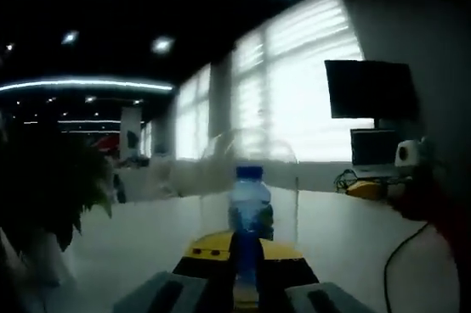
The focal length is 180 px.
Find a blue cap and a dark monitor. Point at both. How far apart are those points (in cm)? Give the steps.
Blue cap: at (245, 172), depth ≈ 26.3 cm
Dark monitor: at (368, 89), depth ≈ 85.8 cm
Offset in the image plane ≈ 82.4 cm
Depth offset = 85.8 − 26.3 = 59.5 cm
Straight-line distance = √(offset in the image plane² + depth offset²) = √(82.4² + 59.5²) = 101.6 cm
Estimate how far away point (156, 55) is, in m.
2.68
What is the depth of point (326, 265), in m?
0.31
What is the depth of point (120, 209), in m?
0.68
